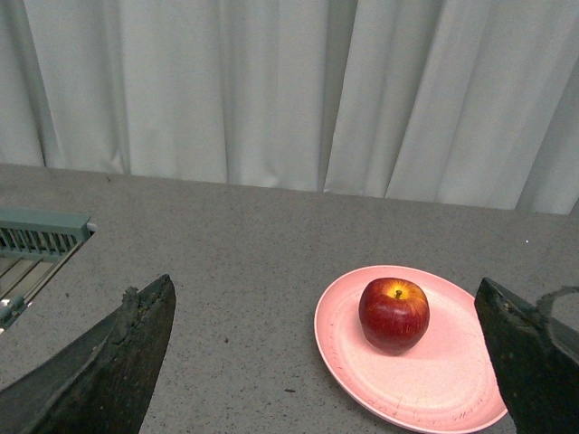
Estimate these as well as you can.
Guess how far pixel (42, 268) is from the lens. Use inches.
Roughly 22.7 inches from the viewpoint.

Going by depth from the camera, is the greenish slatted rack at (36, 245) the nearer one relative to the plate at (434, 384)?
no

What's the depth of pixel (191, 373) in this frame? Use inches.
Roughly 15.1 inches from the viewpoint.

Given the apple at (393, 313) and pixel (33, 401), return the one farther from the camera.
The apple at (393, 313) is more distant.

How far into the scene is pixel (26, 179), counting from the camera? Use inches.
I'd say 28.3 inches.

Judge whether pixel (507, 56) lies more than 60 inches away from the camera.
no

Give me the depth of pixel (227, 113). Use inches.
Around 27.3 inches.

